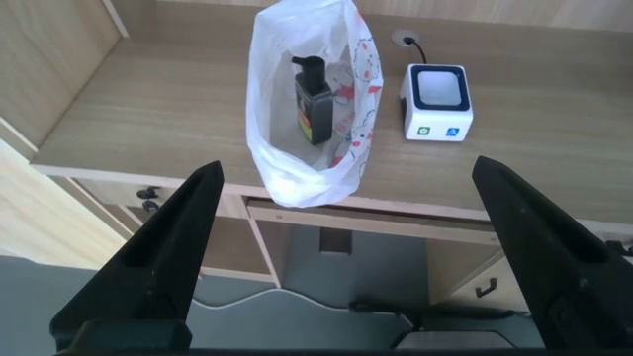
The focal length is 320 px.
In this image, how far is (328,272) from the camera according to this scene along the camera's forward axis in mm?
1148

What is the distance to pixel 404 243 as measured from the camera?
3.962 ft

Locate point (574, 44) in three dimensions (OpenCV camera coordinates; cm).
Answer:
(54.5, -29.9, 68.1)

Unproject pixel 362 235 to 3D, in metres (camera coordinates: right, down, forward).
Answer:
(0.178, 0.186, 1.225)

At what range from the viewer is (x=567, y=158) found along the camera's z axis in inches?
20.48

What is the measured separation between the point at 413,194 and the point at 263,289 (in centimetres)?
79.2

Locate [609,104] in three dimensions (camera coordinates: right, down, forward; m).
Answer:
(0.532, -0.148, 0.586)

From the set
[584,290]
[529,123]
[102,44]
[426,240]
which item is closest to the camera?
[584,290]

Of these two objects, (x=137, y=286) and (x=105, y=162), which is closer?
(x=137, y=286)

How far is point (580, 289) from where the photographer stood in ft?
0.247

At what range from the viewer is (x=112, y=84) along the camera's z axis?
0.607 m

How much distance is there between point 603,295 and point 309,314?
1.083 m

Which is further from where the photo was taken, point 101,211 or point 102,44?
point 101,211

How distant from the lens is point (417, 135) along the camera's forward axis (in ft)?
1.714

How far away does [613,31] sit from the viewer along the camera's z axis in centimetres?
70.1

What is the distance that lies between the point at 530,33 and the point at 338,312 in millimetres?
921

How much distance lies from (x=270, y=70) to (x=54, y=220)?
61.1 cm

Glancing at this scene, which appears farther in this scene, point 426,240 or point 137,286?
point 426,240

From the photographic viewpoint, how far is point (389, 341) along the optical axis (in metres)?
1.036

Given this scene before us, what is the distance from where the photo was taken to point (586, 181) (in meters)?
0.496

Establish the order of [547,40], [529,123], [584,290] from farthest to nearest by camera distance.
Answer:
[547,40], [529,123], [584,290]

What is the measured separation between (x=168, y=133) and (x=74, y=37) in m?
0.253
